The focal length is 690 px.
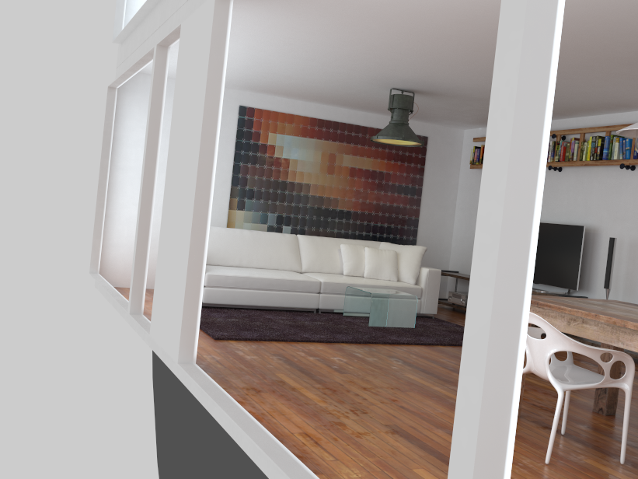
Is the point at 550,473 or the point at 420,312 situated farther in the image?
the point at 420,312

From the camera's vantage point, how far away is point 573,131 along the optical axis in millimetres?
7842

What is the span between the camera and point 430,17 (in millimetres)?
4709

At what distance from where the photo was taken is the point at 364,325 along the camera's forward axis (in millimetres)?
7029

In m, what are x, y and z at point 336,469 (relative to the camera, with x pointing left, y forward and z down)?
(-0.08, 3.02, 1.00)

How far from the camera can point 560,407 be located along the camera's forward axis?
3.42m

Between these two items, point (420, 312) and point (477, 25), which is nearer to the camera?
point (477, 25)

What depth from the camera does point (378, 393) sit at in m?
4.44

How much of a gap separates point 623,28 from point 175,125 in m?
2.99

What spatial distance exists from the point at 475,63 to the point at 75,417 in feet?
19.8

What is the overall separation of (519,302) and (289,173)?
7299 millimetres

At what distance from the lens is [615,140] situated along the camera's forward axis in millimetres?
7275

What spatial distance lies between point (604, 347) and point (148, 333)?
301 centimetres

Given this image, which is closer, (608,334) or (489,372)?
(489,372)

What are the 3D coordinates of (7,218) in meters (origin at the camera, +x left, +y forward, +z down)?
(3.89, 8.43, -0.27)

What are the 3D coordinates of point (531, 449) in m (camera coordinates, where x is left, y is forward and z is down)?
(-1.10, 3.63, 1.08)

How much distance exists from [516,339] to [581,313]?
2.33 m

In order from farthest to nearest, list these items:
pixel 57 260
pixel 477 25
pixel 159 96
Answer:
1. pixel 57 260
2. pixel 159 96
3. pixel 477 25

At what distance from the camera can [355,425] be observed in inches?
145

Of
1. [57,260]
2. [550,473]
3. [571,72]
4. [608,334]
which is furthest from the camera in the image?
[57,260]

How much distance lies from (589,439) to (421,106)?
201 inches

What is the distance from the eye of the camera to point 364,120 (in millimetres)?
9173

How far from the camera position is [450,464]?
163 cm
